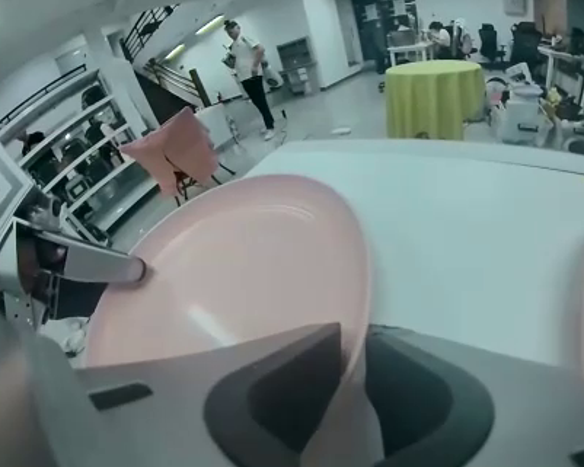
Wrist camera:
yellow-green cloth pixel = 431,95
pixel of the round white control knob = round white control knob not found
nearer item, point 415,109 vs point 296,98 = point 415,109
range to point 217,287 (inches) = 7.3
